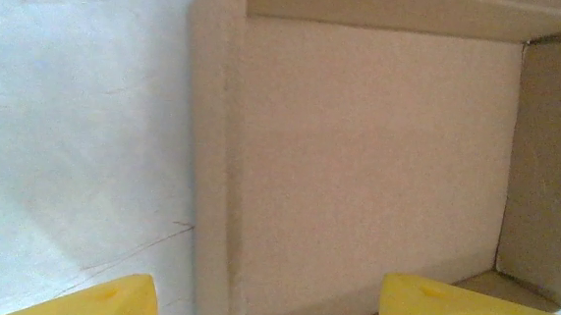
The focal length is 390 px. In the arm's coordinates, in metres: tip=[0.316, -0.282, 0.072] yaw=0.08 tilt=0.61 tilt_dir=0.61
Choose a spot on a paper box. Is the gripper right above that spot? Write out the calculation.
Paper box: pixel (377, 186)
Where the gripper would land: (228, 261)
Offset right in the image: about 0.087 m
Offset up in the image: about 0.004 m
Image right, in the arm's axes = (cos(yaw), sin(yaw)) = (cos(0.08), sin(0.08)) = (0.997, 0.080)
Image up, in the arm's axes = (-sin(yaw), cos(yaw)) = (-0.080, 0.997)
Move = offset right * image right + offset up * image up = 0.087 * (0.997, 0.080) + 0.004 * (-0.080, 0.997) = (0.086, 0.011) m
Target = tip + move = (0.316, -0.282) + (0.086, 0.011) = (0.402, -0.271) m
Distance to move = sqrt(0.086^2 + 0.011^2) = 0.087 m
Lined up (within 0.02 m)? 0.087 >= 0.02, so no
